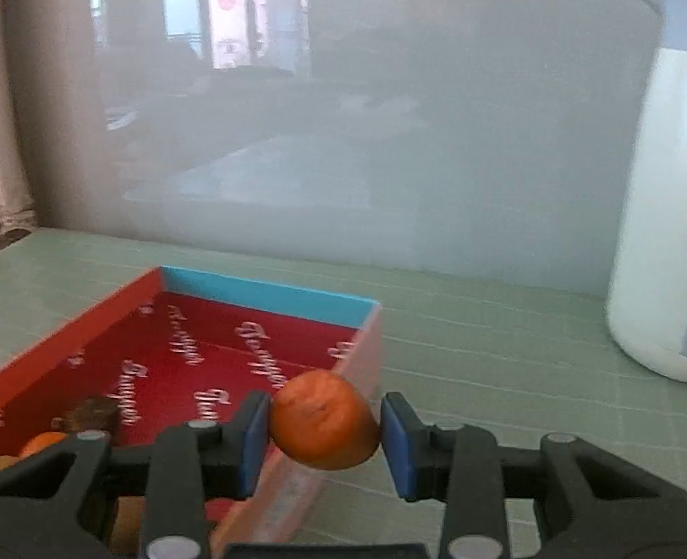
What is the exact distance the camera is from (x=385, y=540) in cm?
21.0

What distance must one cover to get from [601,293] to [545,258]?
0.060m

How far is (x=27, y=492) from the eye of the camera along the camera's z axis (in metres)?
0.068

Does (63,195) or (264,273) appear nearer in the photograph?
(264,273)

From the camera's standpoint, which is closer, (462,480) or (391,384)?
(462,480)

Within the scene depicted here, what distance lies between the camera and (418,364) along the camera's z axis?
1.095 ft

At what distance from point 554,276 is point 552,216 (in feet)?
0.177

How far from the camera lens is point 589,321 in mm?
366

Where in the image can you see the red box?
(16, 366)

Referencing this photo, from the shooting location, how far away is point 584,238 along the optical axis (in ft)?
1.322

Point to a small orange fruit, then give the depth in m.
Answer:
(323, 421), 0.113 m

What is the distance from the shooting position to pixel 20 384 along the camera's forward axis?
0.242m

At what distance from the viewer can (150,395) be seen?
0.303m

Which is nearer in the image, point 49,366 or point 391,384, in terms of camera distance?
point 49,366

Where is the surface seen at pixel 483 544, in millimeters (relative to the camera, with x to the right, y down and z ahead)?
(18, 34, 57)

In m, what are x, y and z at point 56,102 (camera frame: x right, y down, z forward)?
(-0.386, -0.241, 0.587)

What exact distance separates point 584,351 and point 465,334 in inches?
3.48

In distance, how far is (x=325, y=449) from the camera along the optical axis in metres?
0.113

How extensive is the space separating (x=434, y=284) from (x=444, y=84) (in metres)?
0.170
